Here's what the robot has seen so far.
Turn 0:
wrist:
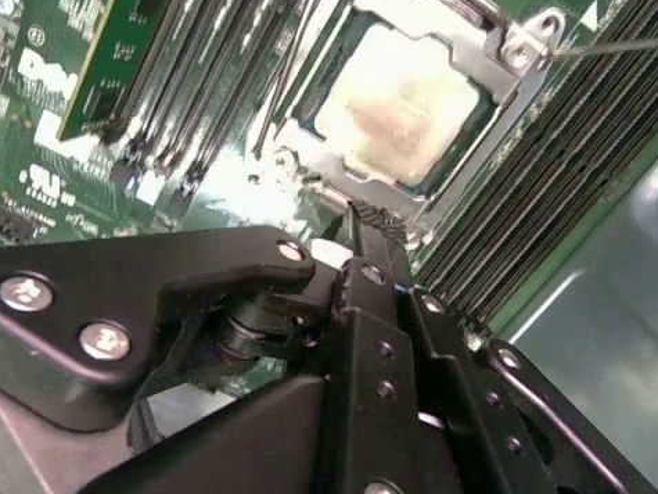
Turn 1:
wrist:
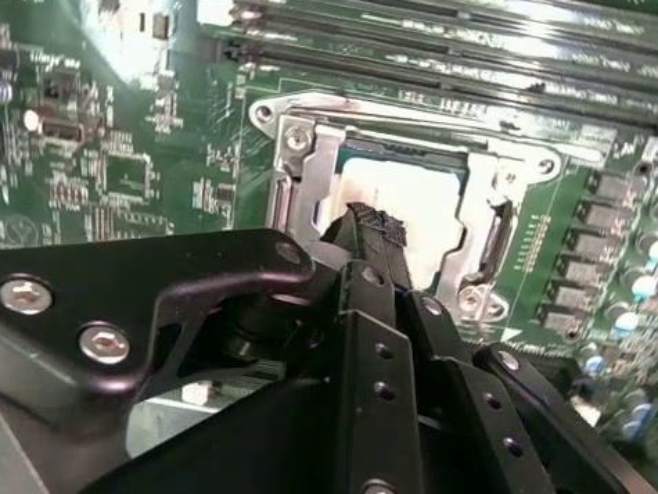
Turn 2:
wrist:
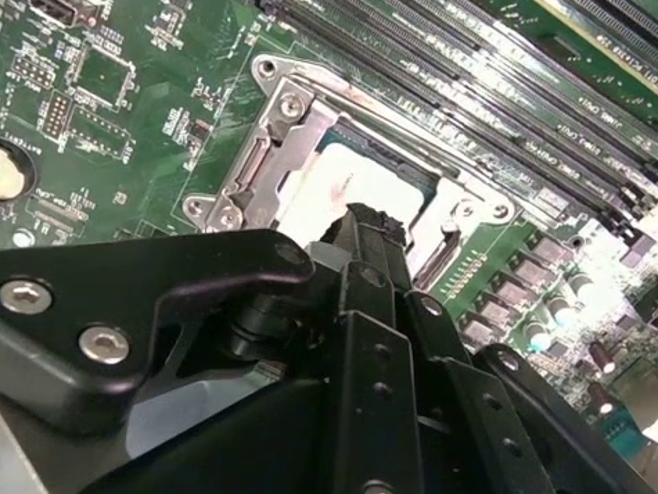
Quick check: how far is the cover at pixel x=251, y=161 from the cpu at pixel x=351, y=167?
3.3 centimetres
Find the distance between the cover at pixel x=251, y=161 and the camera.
18.5 centimetres
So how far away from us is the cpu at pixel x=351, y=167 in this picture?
18.3 centimetres
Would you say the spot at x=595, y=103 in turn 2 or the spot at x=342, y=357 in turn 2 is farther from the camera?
The spot at x=595, y=103 in turn 2
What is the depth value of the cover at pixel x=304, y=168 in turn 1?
18.1 centimetres
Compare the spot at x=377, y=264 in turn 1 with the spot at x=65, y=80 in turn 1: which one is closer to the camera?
The spot at x=377, y=264 in turn 1
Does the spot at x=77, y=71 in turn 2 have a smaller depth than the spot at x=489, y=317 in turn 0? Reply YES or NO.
YES
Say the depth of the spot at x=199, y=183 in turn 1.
19.1 centimetres
